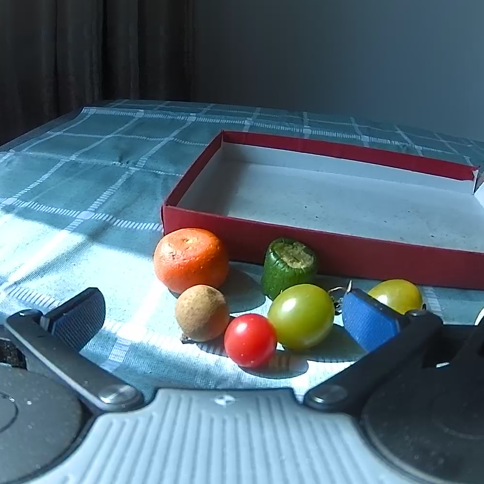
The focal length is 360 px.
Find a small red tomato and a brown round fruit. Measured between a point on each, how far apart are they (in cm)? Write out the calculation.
Small red tomato: at (250, 335), depth: about 15.7 cm
Brown round fruit: at (202, 314), depth: about 17.2 cm
Offset across the image: about 2.4 cm
Depth offset = 17.2 - 15.7 = 1.5 cm
Distance = sqrt(offset across the image^2 + depth offset^2) = sqrt(2.4^2 + 1.5^2) = 2.8 cm
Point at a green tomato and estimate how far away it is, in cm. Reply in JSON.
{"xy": [301, 314], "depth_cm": 16.6}
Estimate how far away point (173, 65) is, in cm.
125.1
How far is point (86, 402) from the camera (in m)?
0.060
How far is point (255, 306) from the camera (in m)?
0.209
